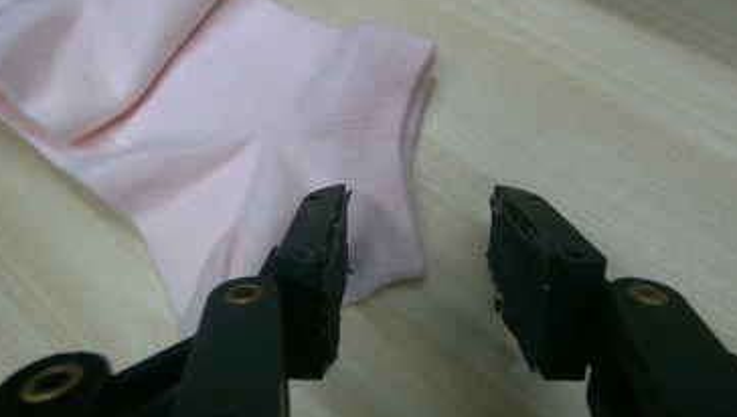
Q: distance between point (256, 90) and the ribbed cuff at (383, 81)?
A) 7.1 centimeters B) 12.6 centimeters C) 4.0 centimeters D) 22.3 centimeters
C)
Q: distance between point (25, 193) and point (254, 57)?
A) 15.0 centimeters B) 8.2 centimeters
B)
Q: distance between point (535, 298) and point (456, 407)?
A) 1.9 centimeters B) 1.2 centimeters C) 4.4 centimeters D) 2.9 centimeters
C)
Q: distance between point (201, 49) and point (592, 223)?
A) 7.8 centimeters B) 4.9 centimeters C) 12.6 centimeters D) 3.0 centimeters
C)
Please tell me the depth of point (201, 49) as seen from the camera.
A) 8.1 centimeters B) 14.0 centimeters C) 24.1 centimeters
B)
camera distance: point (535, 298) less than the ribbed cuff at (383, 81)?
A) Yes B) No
A)
